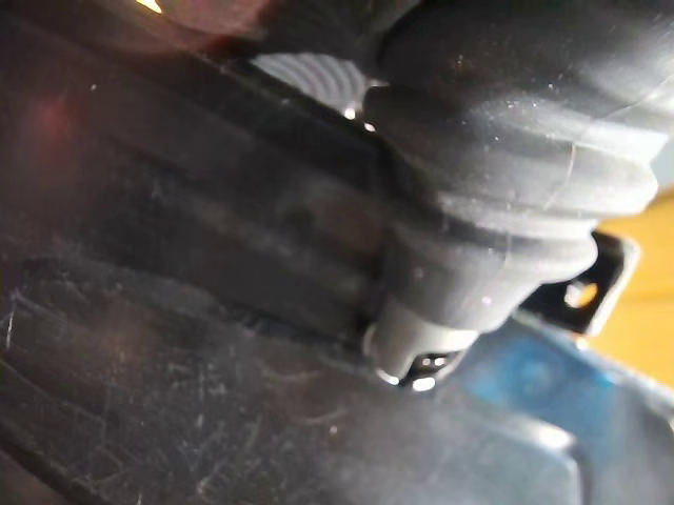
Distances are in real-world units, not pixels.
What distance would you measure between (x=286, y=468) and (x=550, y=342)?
0.353 ft

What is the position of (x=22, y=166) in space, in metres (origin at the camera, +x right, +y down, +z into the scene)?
(-0.103, -0.030, 0.102)

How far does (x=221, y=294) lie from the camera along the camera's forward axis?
107mm

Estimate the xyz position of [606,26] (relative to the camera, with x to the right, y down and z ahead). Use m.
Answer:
(0.033, -0.029, 0.040)

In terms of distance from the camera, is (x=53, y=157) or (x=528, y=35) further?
(x=53, y=157)

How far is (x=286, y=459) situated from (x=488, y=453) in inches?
2.92

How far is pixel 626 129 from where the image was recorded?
5.1cm

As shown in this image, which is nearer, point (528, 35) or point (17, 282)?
point (528, 35)

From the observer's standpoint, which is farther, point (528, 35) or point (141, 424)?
point (141, 424)

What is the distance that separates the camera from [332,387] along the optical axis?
11.2 centimetres

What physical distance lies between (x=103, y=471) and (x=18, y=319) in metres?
0.062

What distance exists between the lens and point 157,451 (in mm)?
115

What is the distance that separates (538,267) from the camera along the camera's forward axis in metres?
0.060

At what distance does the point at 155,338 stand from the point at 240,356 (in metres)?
0.029

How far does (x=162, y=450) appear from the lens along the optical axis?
114 millimetres

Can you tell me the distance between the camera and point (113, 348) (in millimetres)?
110

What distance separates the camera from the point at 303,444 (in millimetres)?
115

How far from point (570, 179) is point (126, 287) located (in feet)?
0.411

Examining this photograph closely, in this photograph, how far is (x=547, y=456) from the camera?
0.122 metres

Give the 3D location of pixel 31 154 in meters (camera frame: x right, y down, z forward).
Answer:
(-0.100, -0.034, 0.101)

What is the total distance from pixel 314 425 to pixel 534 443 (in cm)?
8.4
